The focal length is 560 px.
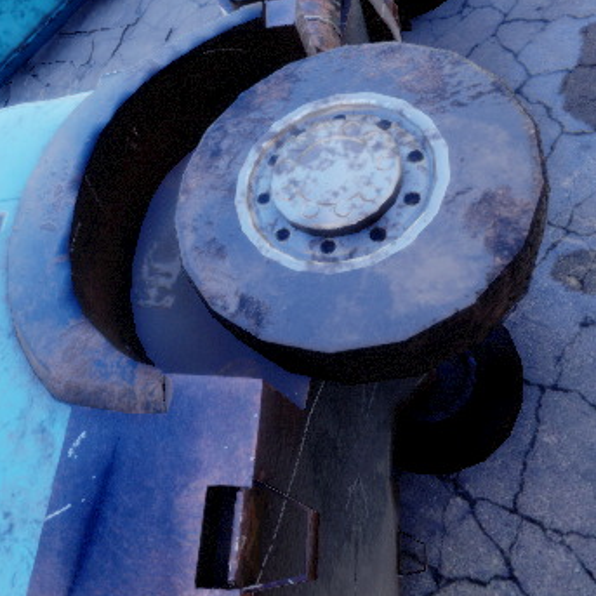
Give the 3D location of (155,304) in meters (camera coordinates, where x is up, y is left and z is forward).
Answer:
(-0.02, 0.64, 2.42)

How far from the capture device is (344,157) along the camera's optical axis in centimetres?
193

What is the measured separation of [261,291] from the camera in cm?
186

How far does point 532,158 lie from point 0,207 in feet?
6.84

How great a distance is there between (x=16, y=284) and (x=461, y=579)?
10.9 feet

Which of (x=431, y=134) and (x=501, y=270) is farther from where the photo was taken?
(x=431, y=134)

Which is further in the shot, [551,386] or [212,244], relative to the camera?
[551,386]

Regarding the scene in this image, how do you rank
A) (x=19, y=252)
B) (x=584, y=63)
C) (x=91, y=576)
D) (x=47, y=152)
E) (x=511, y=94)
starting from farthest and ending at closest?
(x=584, y=63) → (x=47, y=152) → (x=19, y=252) → (x=511, y=94) → (x=91, y=576)

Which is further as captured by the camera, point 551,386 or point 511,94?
point 551,386

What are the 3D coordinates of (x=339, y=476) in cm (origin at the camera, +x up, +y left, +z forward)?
(-74, -15, 254)

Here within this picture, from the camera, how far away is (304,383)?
2.12 metres

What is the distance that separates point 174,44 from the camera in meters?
2.27

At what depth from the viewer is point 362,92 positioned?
205 centimetres

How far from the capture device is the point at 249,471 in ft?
5.23

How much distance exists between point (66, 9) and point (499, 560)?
388 inches

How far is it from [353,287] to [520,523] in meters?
2.78

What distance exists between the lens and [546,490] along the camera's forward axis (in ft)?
12.8

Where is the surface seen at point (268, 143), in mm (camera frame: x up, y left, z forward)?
(603, 118, 2101)

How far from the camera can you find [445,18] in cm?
558

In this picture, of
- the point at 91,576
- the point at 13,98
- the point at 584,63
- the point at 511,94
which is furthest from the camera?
the point at 13,98

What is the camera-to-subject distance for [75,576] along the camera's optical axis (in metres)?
1.59

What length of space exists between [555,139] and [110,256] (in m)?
3.79

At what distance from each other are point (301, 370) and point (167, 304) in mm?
746
